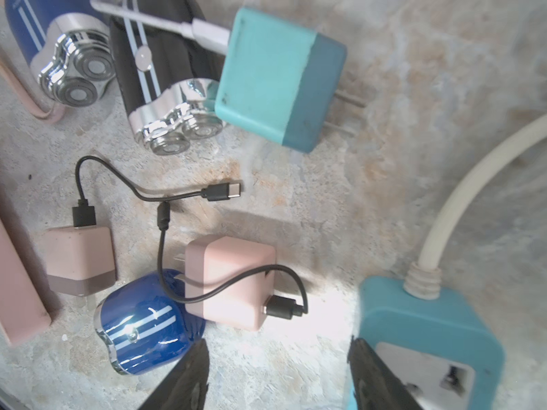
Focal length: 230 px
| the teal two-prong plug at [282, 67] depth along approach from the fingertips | 4.2 cm. |
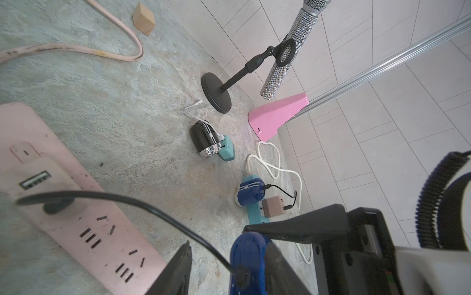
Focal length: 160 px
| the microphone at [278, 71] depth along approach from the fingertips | 39.2 cm. |
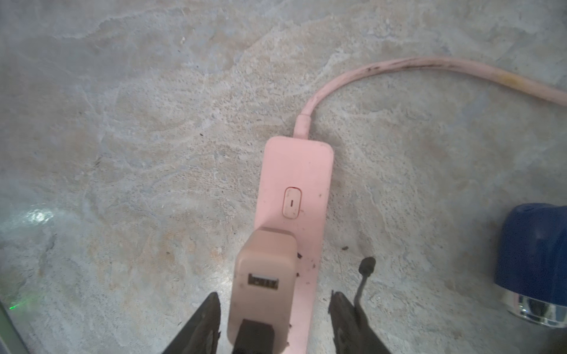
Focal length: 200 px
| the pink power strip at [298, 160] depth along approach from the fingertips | 5.4 cm. |
